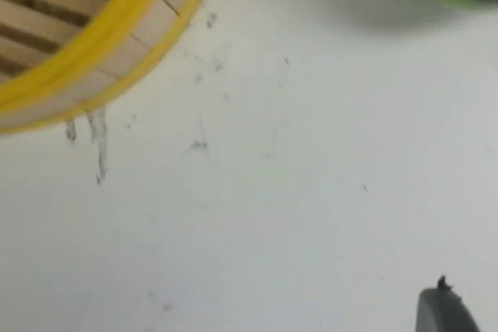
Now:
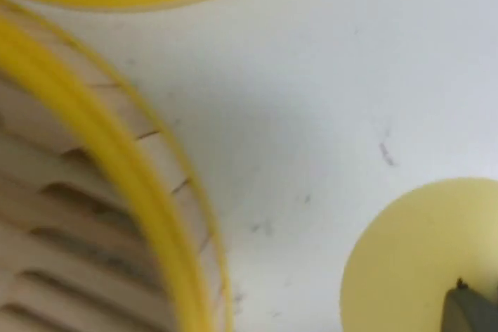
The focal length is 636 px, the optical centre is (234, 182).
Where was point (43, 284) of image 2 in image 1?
out of view
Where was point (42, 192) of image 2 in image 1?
out of view
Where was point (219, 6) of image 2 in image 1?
out of view
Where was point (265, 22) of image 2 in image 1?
out of view
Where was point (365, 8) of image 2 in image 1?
out of view
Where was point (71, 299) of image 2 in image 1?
out of view
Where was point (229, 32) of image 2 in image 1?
out of view
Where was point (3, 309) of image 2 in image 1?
out of view
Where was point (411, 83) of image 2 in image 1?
out of view
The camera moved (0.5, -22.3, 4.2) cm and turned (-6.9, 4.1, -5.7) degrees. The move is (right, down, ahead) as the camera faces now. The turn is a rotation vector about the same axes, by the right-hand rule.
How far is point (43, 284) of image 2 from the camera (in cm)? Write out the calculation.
Same point in image 1: out of view, so can't triangulate
Depth ≈ 19.8 cm
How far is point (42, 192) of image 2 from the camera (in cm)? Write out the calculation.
Same point in image 1: out of view, so can't triangulate
Depth ≈ 19.1 cm
